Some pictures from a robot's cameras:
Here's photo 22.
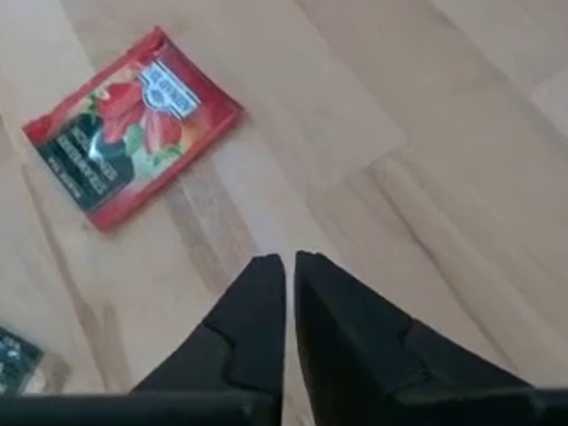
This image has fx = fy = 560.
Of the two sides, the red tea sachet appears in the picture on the left.
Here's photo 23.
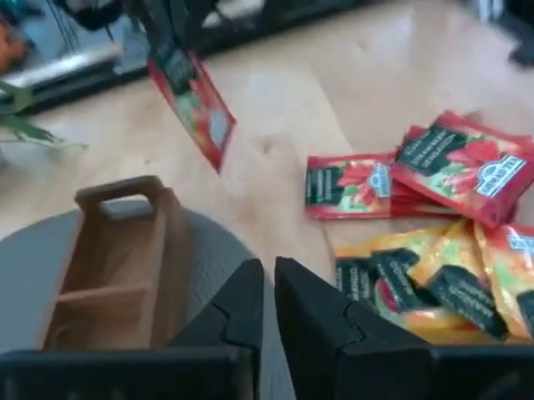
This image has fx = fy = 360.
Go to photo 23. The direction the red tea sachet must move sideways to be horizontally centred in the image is left.
